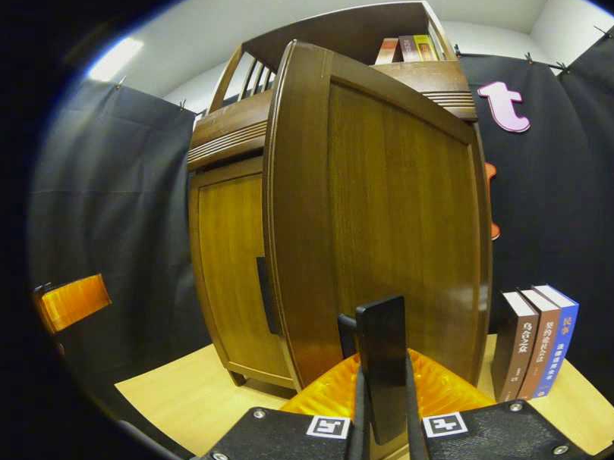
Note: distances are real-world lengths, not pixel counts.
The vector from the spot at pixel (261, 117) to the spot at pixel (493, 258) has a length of 838 millimeters.
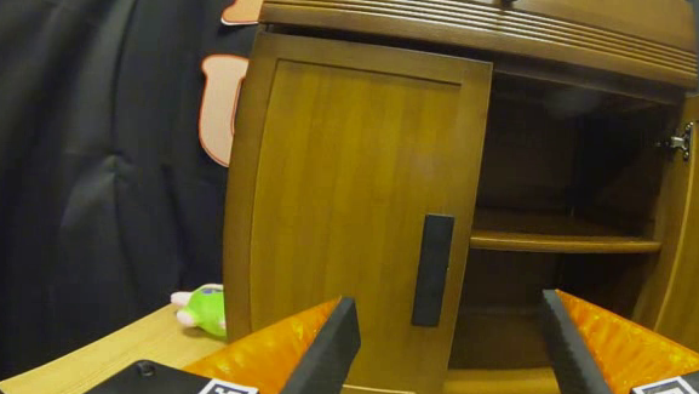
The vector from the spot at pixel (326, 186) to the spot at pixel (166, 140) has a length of 802 millimeters.
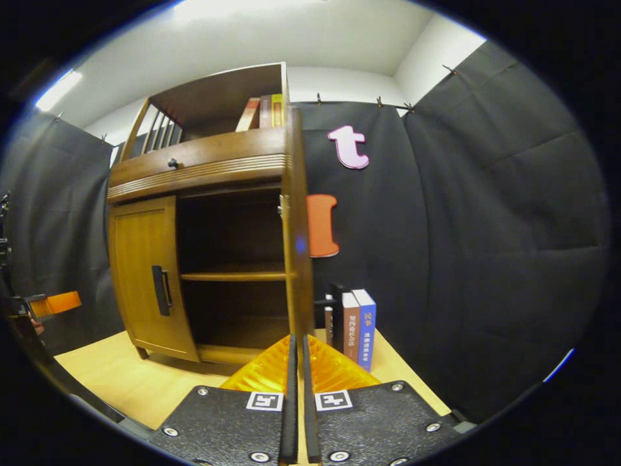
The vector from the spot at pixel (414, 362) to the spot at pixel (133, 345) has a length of 1452 millimeters.
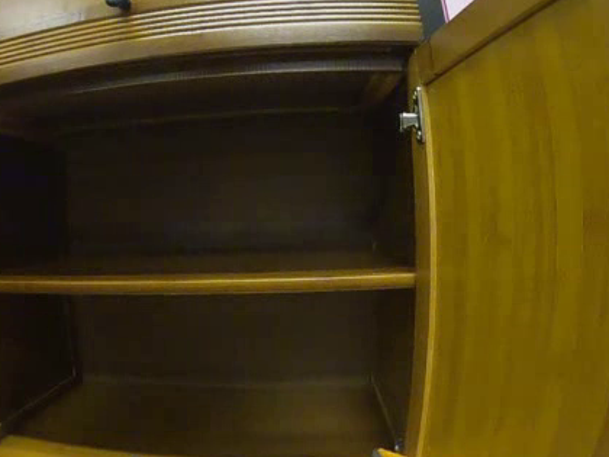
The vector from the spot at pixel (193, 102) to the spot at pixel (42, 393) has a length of 579 millimeters.
